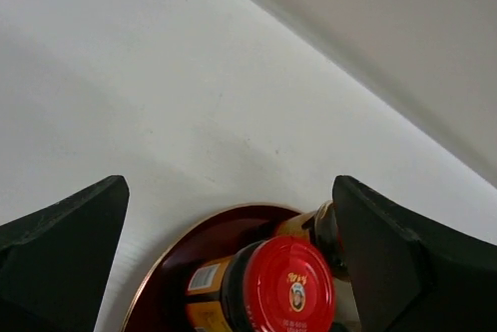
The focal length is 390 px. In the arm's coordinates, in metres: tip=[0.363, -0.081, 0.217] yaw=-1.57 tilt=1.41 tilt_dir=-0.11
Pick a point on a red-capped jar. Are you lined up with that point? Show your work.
Red-capped jar: at (283, 293)
Where the gripper would land, going straight down: (85, 266)
Gap right in the picture ≈ 0.080 m
Gap up in the picture ≈ -0.028 m
Picture right, in the arm's axes = (cos(yaw), sin(yaw)) = (cos(-1.57), sin(-1.57)) = (0.001, -1.000)
Picture up, in the arm's axes = (-sin(yaw), cos(yaw)) = (1.000, 0.001)
Move = gap right × picture right + gap up × picture up = 0.080 × (0.001, -1.000) + (-0.028) × (1.000, 0.001) = (-0.028, -0.080) m
Target = tip + move = (0.363, -0.081) + (-0.028, -0.080) = (0.335, -0.161) m
Distance to move = √((-0.028)² + (-0.080)²) = 0.085 m
Lined up (within 0.02 m)? 0.085 ≥ 0.02, so no
